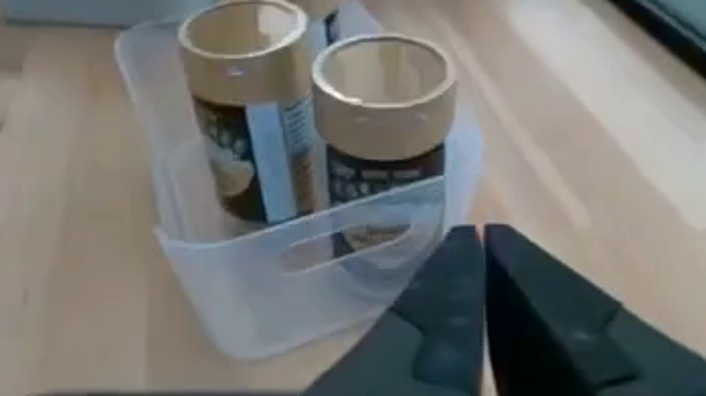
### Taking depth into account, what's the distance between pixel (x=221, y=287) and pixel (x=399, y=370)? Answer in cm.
21.0 centimetres.

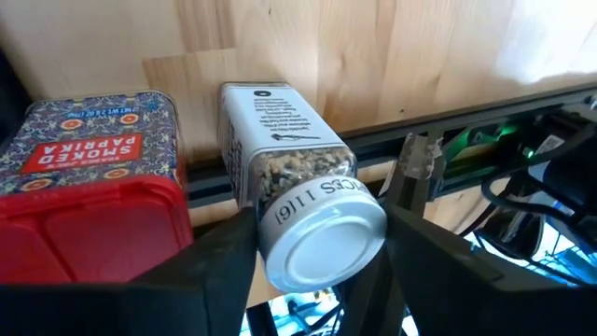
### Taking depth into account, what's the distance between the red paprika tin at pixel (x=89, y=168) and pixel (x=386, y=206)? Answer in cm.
10.9 centimetres.

